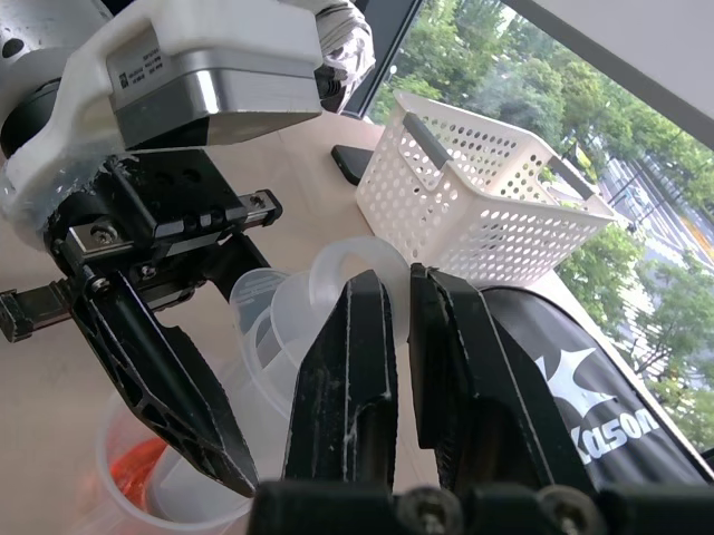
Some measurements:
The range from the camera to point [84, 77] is 4 inches.
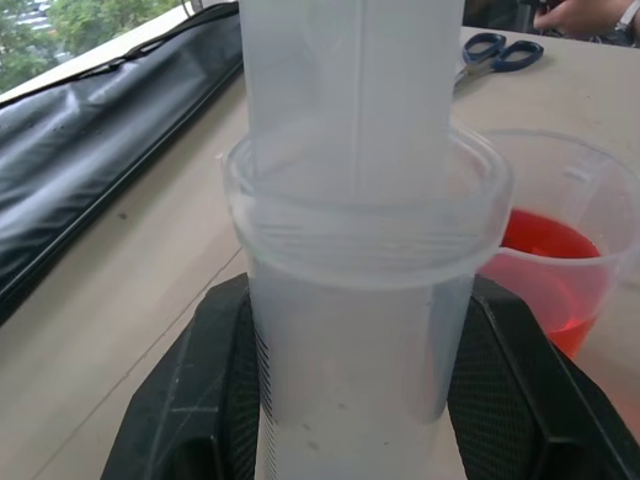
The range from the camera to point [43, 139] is 15 inches.
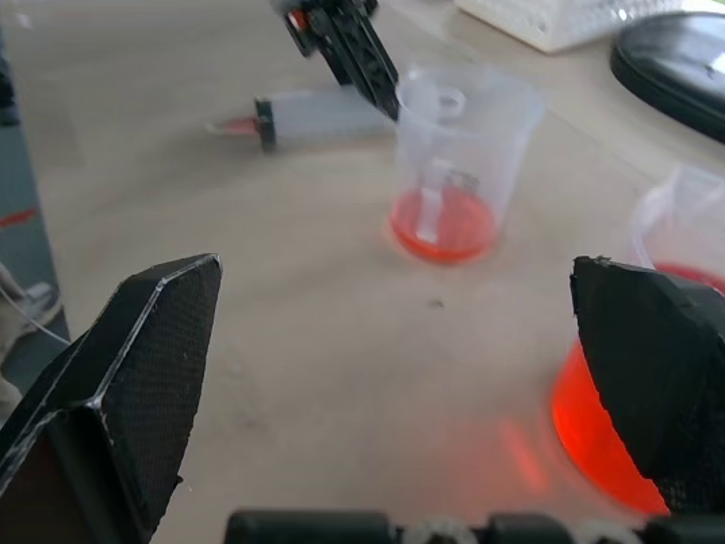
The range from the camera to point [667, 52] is 18 inches.
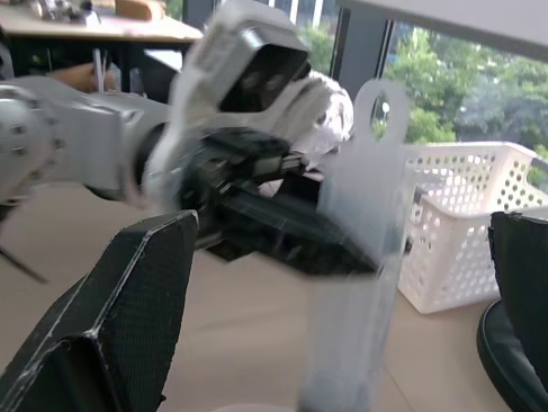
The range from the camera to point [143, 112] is 10 inches.
